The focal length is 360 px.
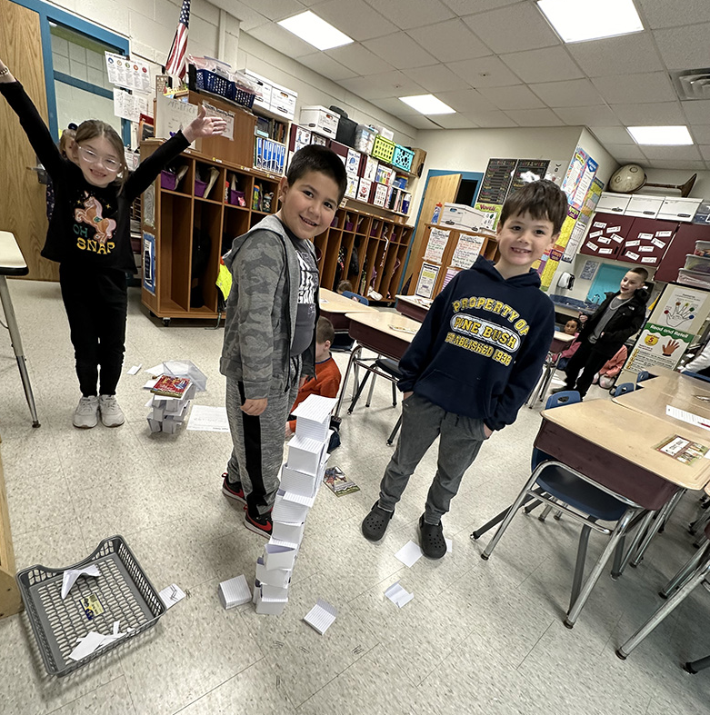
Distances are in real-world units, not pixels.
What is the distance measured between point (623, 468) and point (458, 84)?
4628 mm

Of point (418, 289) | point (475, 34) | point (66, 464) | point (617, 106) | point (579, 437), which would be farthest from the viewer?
point (418, 289)

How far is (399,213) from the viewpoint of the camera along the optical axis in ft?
19.9

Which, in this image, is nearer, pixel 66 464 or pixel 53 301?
pixel 66 464

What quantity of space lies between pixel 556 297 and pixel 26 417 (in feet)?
20.4

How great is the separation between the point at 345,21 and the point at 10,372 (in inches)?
159

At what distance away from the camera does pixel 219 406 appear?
2.25 meters

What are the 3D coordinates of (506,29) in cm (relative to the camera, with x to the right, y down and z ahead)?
(127, -274, 301)

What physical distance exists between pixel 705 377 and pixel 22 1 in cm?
642

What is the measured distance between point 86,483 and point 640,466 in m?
2.03

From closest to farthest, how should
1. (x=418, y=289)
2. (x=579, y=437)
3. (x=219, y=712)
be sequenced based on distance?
(x=219, y=712)
(x=579, y=437)
(x=418, y=289)

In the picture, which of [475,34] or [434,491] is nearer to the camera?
[434,491]

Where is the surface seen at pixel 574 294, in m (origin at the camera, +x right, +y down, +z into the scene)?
(3.62, -1.04, 5.93)

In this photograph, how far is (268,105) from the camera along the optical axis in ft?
12.9

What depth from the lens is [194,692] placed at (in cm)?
93

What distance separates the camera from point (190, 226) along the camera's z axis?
3179 millimetres

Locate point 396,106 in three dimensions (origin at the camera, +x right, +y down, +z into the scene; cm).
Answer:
(62, -374, 536)

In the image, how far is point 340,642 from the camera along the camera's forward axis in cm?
111

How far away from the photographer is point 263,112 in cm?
401

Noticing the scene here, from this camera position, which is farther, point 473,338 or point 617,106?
point 617,106

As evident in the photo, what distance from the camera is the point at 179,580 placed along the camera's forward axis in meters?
1.18

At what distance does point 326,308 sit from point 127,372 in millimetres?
1385

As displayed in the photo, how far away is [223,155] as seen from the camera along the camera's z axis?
3.27 m
